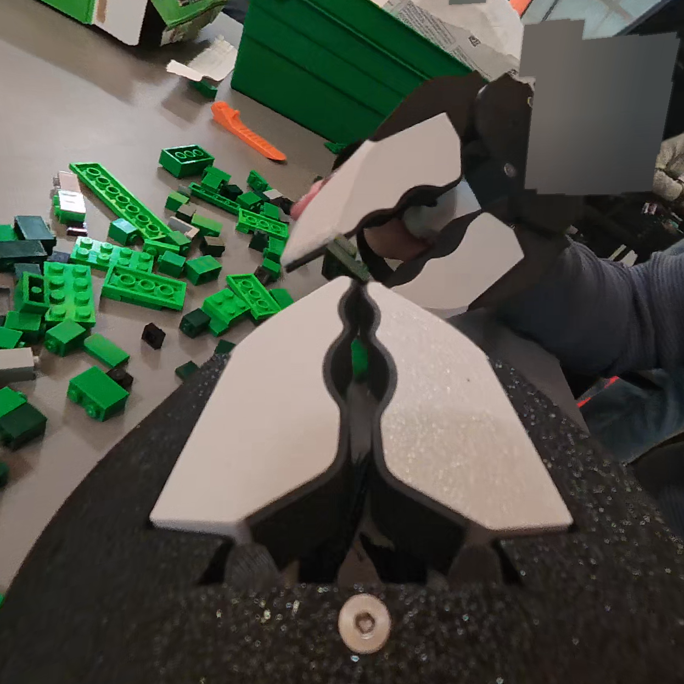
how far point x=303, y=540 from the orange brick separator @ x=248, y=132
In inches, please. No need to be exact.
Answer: Around 14 in.
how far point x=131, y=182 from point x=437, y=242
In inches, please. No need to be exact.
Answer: Around 7 in.
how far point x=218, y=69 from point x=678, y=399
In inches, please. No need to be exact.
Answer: Around 34 in.
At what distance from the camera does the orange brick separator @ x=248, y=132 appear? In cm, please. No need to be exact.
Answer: Looks like 36 cm.
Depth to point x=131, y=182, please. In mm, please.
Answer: Around 252 mm.
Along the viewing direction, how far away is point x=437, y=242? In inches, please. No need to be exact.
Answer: About 7 in from the camera.
